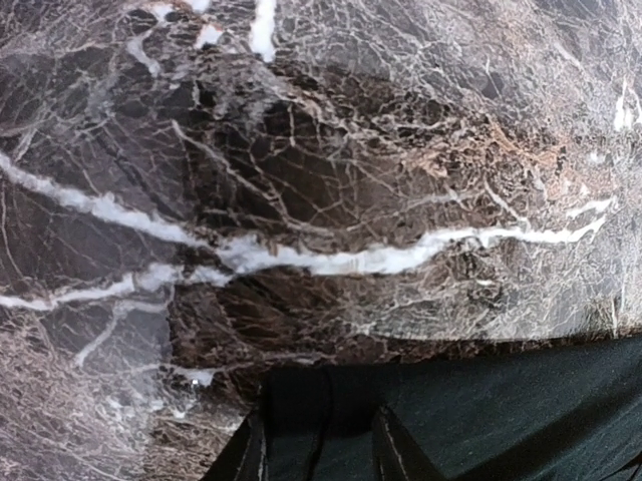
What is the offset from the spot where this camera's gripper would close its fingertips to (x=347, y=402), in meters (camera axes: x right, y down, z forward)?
(0.009, -0.003, 0.009)

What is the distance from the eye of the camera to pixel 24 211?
2.89 inches

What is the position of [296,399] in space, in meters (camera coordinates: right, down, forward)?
(-0.005, 0.048, 0.098)

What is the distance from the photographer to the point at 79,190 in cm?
7.6

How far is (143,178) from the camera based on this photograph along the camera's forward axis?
7.9 cm

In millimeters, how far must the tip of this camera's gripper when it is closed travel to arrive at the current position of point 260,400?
20

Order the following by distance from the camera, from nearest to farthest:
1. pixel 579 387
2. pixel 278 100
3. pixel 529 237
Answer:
pixel 278 100
pixel 529 237
pixel 579 387

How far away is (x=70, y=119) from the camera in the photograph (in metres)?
0.071

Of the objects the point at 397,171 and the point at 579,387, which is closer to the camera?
the point at 397,171

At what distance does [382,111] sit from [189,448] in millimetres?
122

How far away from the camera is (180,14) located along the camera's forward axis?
70 millimetres

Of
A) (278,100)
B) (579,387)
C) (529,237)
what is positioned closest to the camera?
(278,100)

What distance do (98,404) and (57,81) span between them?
0.325ft

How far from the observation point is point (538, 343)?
0.378 ft

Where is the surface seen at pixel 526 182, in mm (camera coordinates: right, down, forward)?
(71, -19, 98)

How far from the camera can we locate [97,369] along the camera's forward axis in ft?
0.286

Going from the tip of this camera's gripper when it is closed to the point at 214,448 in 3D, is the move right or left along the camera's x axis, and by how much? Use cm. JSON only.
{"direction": "left", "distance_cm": 3.6}

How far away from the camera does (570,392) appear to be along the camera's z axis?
0.402 ft

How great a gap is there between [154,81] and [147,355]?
0.075 metres

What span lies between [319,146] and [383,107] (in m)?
0.020

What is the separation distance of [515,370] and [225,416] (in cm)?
10.8

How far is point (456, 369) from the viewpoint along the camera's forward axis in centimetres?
10.6

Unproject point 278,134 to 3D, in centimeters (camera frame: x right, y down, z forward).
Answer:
(-0.8, -2.6, 8.2)

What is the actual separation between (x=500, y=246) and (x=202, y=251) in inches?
3.57

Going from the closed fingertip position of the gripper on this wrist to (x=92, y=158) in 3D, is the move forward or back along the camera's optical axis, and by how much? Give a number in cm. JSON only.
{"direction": "back", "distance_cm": 1.8}

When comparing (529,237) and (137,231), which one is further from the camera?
(529,237)

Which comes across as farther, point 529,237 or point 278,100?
point 529,237
